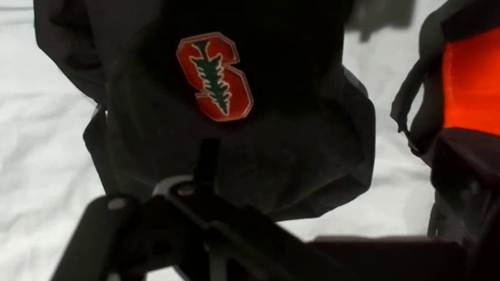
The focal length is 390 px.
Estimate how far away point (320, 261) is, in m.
0.078
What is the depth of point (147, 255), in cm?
11.2
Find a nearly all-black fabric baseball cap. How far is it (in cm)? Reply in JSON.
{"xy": [193, 9], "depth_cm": 20.9}
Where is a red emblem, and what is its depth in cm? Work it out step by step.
Pixel: (207, 55)
Endpoints: (201, 34), (228, 120)
Size in the image = sqrt((228 - 201)^2 + (120 - 34)^2) = 90 px
Actual size ≈ 5.0 cm
Distance from the camera = focal length * actual size / size in the image = 390 * 5.0 / 90 = 21.7 cm
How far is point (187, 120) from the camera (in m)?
0.223
